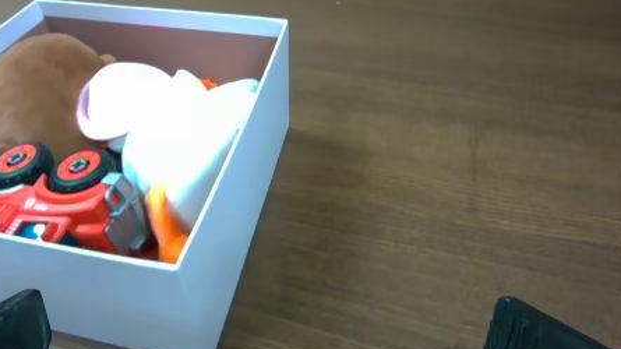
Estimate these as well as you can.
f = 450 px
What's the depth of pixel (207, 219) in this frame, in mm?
The depth is 182 millimetres.
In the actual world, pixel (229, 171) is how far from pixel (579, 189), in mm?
It's about 248 millimetres.
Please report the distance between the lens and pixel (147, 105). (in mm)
Its depth is about 273 millimetres.
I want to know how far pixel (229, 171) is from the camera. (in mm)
Estimated at 204 millimetres.
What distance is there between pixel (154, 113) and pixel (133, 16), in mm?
I get 88 millimetres.
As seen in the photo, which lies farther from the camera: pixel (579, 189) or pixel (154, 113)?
The farther one is pixel (579, 189).
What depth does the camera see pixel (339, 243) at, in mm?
Roughly 282 millimetres.
